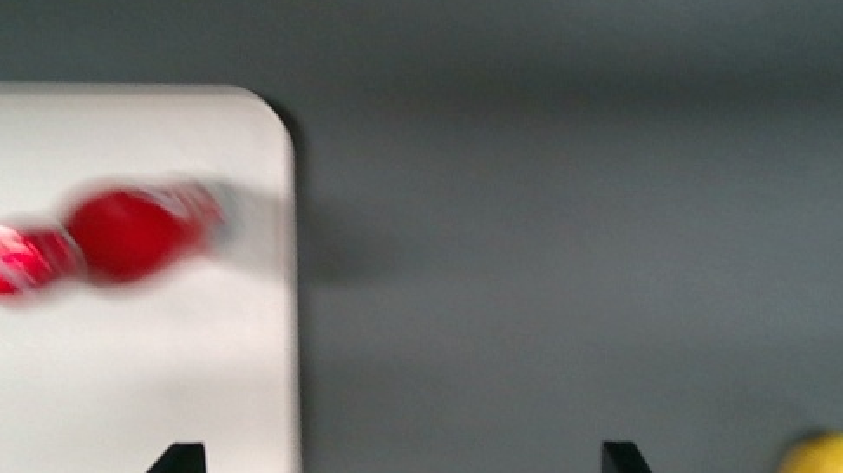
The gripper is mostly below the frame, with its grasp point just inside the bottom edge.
Report the distance the coke bottle at pixel (103, 238) lies ahead of the fingertips along the gripper's heading. Around 13.0 cm
If I want the jaws centered on the coke bottle at pixel (103, 238) vertically in the wrist view, how far up or down do I go? Up 3.2 cm
how far do the fingers have to go forward to get to the pale tray at pixel (85, 401) Around 25.2 cm
which way to nudge the arm for the pale tray at pixel (85, 401), left or right Left
What lateral offset do the fingertips have to make up to be aligned with the coke bottle at pixel (103, 238)? Left 13.2 cm
